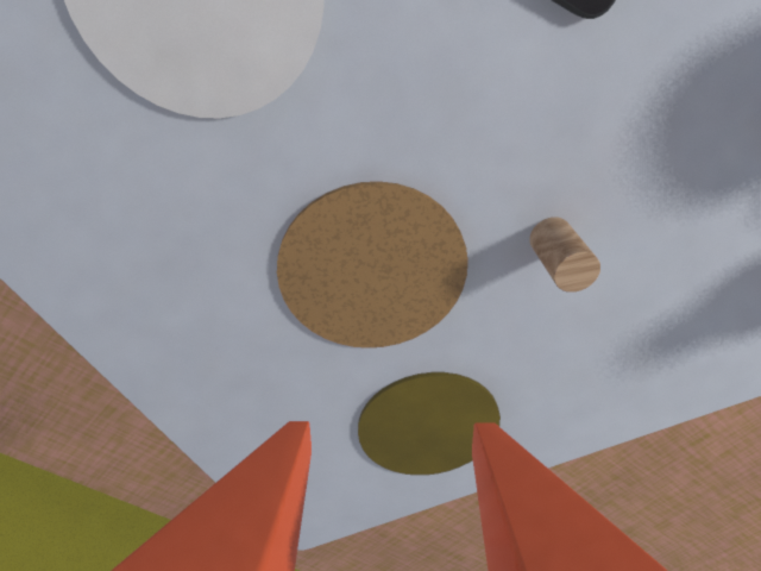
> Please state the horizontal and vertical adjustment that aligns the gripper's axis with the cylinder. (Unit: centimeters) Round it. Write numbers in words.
Right: eight centimetres, up: one centimetre
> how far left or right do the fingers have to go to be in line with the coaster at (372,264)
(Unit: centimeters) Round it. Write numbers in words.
Left: one centimetre
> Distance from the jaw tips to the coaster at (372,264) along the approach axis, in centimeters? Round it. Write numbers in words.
Fourteen centimetres
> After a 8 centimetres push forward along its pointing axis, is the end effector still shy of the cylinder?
Yes
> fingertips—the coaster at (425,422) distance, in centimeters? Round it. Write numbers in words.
Twenty-one centimetres
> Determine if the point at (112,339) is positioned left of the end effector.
Yes
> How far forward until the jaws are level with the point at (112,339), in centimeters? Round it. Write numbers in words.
Fourteen centimetres
